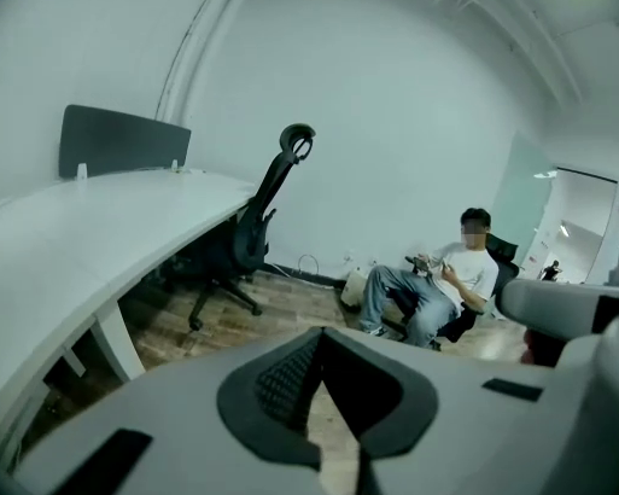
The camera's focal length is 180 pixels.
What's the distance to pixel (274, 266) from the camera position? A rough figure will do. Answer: The depth is 164 centimeters.
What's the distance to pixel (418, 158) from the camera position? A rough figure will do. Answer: The depth is 129 centimeters.
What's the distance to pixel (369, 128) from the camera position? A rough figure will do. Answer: The depth is 119 centimeters.
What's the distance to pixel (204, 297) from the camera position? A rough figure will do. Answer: The depth is 104 centimeters.
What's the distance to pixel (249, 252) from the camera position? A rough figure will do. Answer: The depth is 94 centimeters.
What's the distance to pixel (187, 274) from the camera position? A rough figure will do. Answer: The depth is 124 centimeters.
